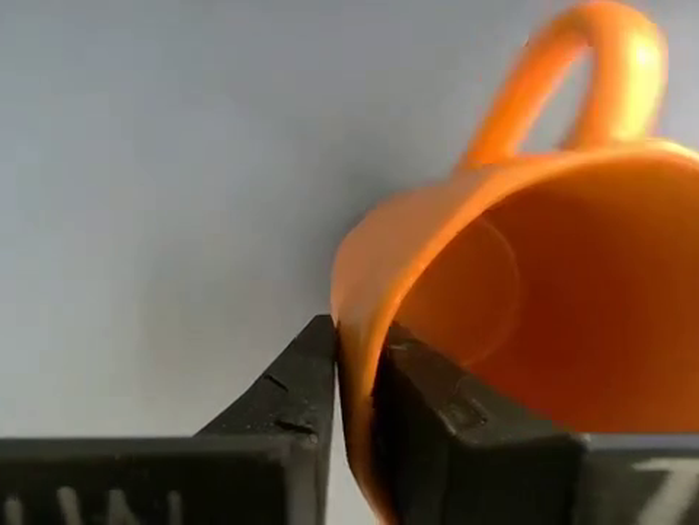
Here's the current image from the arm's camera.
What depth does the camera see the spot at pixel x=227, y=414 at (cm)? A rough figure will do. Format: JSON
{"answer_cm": 6}
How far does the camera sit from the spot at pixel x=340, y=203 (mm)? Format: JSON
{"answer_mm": 175}
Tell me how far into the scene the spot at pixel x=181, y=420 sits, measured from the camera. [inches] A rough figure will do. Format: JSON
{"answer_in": 7}
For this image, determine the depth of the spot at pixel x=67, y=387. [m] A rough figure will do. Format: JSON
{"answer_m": 0.17}
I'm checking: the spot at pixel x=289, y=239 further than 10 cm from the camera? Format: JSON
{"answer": true}
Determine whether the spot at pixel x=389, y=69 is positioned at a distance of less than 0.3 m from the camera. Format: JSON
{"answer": true}
